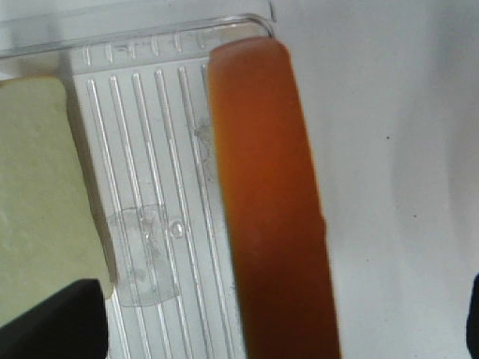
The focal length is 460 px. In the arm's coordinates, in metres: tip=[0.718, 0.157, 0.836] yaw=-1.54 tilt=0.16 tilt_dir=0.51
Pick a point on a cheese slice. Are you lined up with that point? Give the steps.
Cheese slice: pixel (43, 238)
Spot straight below the gripper: (286, 309)
Offset right in the picture ≈ -0.102 m
Offset up in the picture ≈ -0.006 m (as if seen from straight overhead; perspective puts the point's pixel above the landing spot)
Picture right, in the arm's axes = (cos(yaw), sin(yaw)) = (cos(-1.54), sin(-1.54)) = (0.031, -1.000)
Picture up, in the arm's axes = (-sin(yaw), cos(yaw)) = (1.000, 0.031)
Move = offset right × picture right + offset up × picture up = -0.102 × (0.031, -1.000) + (-0.006) × (1.000, 0.031) = (-0.009, 0.102) m
New position = tip + move = (0.718, 0.157) + (-0.009, 0.102) = (0.709, 0.259) m
Distance to move = √((-0.009)² + 0.102²) = 0.102 m
Lined up (within 0.02 m)? 0.102 ≥ 0.02, so no
